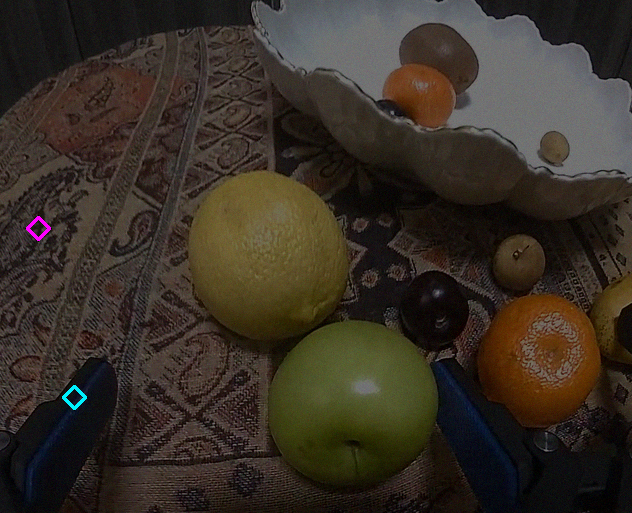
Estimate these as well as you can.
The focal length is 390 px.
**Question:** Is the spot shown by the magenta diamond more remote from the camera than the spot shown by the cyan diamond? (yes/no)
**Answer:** yes

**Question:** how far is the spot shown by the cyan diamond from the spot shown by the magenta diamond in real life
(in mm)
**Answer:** The vector from the spot shown by the magenta diamond to the spot shown by the cyan diamond has a length of 127 millimeters.

